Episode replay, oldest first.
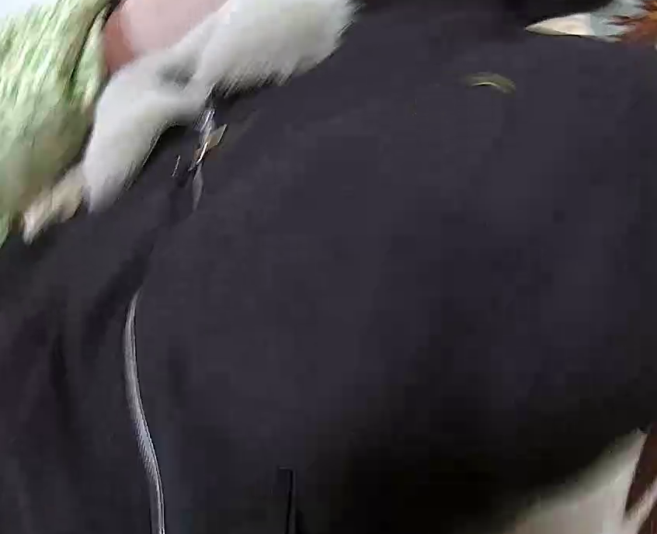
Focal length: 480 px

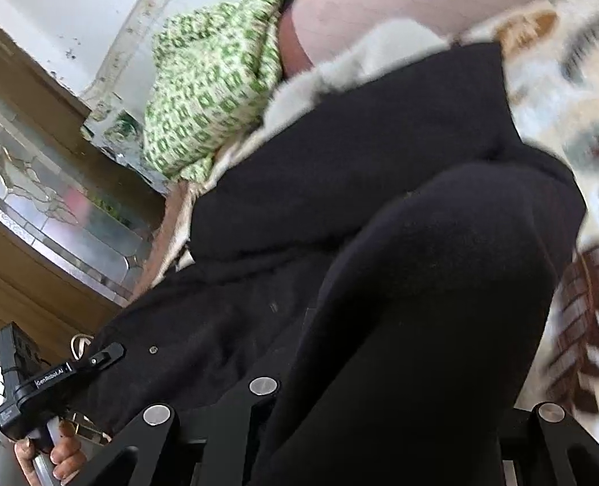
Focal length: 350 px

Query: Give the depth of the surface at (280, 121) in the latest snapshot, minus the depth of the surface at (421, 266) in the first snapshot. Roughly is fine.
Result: 45 cm
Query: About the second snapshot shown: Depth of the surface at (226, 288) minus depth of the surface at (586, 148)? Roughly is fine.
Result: ~17 cm
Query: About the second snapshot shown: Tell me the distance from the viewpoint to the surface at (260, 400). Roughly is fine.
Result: ~8 cm
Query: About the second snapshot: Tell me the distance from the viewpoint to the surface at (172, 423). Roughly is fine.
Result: ~7 cm
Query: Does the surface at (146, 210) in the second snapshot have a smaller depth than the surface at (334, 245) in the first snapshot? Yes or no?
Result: no
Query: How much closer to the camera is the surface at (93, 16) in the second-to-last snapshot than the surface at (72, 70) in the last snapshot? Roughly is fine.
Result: 46 cm
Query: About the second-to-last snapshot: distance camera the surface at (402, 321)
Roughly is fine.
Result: ~12 cm
